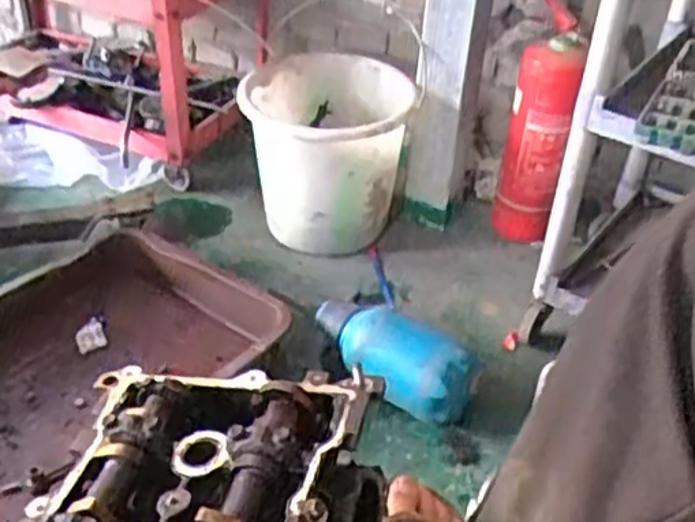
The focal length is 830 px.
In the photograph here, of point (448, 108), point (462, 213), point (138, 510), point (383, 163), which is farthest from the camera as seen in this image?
point (462, 213)

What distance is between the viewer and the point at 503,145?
2.161 meters

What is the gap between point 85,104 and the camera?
1.870 meters

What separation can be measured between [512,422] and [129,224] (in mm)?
839

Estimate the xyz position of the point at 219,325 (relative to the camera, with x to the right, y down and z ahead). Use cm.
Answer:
(-24.0, 12.1, 154.3)

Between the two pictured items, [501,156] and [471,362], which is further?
[501,156]

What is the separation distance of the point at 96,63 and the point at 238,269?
73.5cm

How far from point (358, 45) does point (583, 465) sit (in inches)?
72.65

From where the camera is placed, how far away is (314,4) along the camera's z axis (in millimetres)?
1962

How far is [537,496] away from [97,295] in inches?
45.34

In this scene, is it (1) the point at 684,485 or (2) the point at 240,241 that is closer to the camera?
(1) the point at 684,485

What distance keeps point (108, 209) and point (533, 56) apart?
95.5 cm

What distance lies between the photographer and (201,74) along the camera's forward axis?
2181mm

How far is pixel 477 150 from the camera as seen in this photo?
207.9 cm

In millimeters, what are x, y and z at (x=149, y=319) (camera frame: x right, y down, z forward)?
(-369, 108, 1534)

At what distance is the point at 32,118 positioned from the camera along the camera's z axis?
1893 millimetres

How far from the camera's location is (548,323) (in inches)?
62.01

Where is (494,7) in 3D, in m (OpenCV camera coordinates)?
(0.354, -0.608, 1.989)

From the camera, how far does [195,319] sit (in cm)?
155.3

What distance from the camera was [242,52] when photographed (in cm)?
201.8

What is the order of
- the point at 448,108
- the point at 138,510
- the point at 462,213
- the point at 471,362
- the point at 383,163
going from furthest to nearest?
the point at 462,213
the point at 448,108
the point at 383,163
the point at 471,362
the point at 138,510

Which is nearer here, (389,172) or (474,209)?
(389,172)

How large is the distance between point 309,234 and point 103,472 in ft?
4.171
